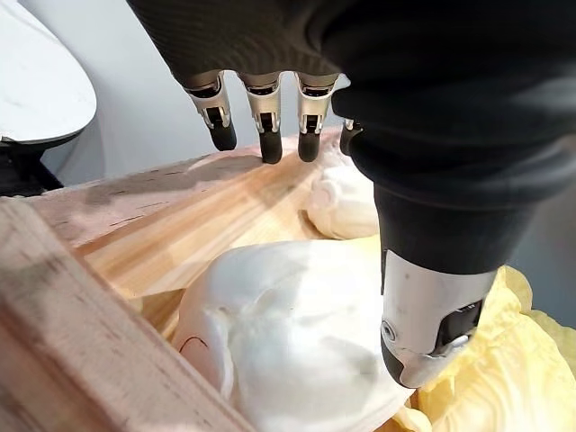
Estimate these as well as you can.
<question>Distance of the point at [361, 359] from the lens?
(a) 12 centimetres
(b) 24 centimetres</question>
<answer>(a) 12 centimetres</answer>
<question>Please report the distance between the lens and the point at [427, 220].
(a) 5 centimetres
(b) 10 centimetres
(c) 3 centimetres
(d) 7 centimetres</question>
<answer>(d) 7 centimetres</answer>
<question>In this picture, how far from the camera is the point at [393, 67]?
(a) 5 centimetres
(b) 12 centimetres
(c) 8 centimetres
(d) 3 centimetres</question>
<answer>(a) 5 centimetres</answer>
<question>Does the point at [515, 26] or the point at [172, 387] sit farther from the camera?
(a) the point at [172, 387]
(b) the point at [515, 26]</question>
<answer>(a) the point at [172, 387]</answer>
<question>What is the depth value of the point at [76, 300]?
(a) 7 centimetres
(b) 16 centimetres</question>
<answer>(a) 7 centimetres</answer>
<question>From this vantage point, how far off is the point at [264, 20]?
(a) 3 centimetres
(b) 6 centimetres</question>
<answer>(b) 6 centimetres</answer>
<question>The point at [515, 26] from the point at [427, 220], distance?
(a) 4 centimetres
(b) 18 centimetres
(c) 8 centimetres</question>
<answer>(a) 4 centimetres</answer>
